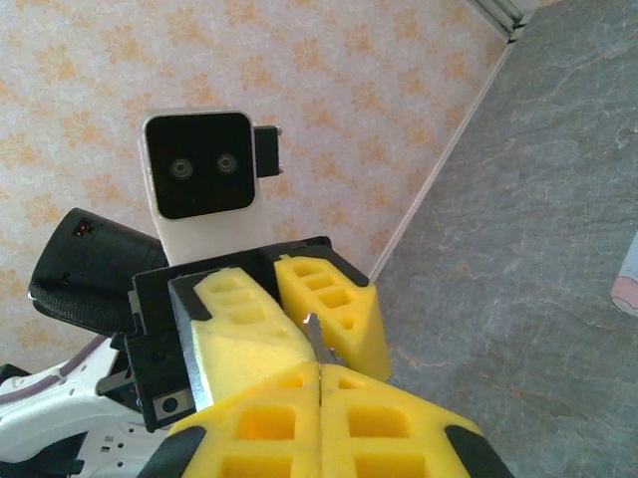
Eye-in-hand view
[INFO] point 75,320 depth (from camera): 0.23 metres
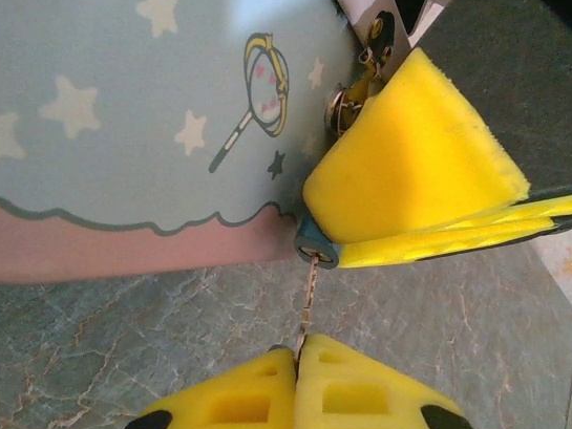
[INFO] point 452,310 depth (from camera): 0.37 metres
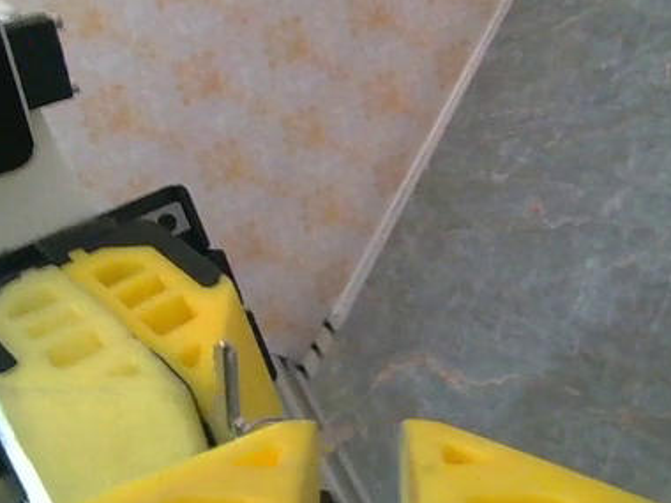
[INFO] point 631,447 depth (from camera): 0.40 metres
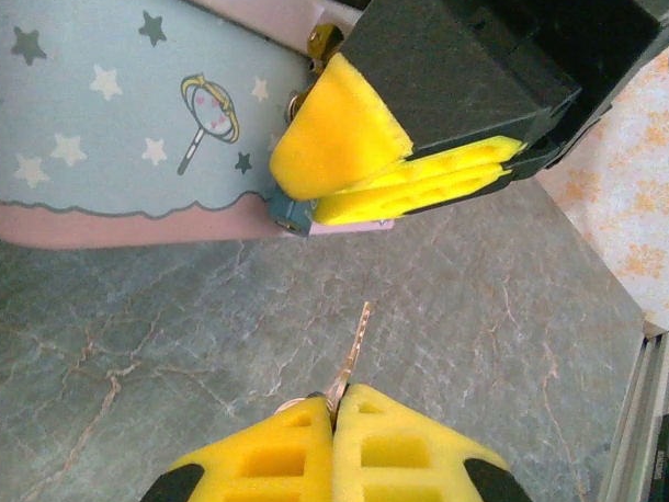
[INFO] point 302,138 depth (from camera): 0.12 metres
